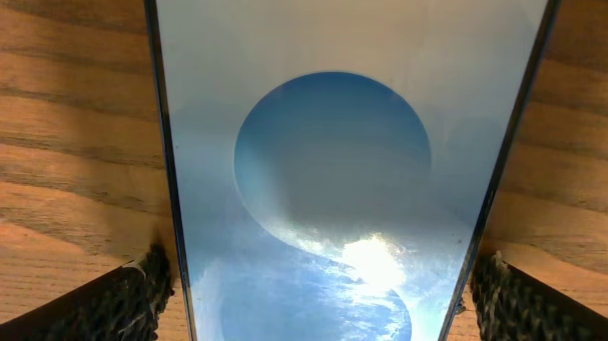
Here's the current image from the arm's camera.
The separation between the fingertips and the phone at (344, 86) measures 2.2 in.
